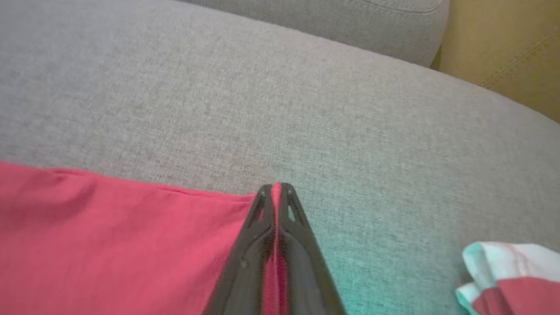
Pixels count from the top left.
point (70, 307) depth estimate	2.9 in
farther one between the garment near (520, 279) and point (182, 32)	Point (182, 32)
3D distance between the garment near (520, 279) and point (245, 82)	6.0 in
